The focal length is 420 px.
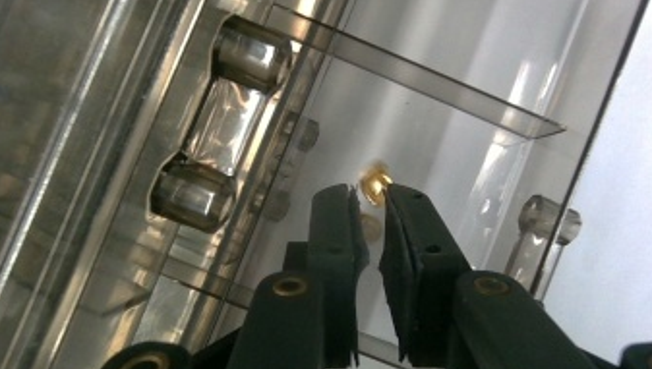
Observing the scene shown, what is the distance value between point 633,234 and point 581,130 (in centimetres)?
4.3

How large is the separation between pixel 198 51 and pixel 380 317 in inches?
4.57

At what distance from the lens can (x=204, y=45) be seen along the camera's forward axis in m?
0.066

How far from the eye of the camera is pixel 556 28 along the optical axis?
157 millimetres

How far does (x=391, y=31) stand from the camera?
157 mm

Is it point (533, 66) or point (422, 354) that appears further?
point (533, 66)

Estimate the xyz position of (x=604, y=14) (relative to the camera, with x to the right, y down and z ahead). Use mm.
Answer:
(105, -64, 158)

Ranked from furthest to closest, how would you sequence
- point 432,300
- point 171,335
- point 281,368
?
point 171,335
point 432,300
point 281,368

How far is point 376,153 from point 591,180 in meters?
0.080

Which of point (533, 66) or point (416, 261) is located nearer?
point (416, 261)

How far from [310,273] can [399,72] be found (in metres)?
0.105

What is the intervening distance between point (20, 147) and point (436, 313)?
160 mm

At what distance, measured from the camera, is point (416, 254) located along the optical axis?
7.7cm

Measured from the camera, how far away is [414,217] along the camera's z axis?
0.088m

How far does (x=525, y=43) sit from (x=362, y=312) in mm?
116

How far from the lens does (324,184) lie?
0.153 meters

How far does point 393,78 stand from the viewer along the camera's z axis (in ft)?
0.512

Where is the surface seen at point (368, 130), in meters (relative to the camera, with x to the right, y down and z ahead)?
(0.016, -0.020, 0.155)

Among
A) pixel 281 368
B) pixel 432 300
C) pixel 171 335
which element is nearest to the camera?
pixel 281 368

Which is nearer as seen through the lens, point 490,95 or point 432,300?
point 432,300

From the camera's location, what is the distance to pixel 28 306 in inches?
2.08

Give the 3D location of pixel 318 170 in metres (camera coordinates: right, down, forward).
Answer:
(-0.003, -0.005, 0.154)

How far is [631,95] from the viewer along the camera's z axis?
0.513ft
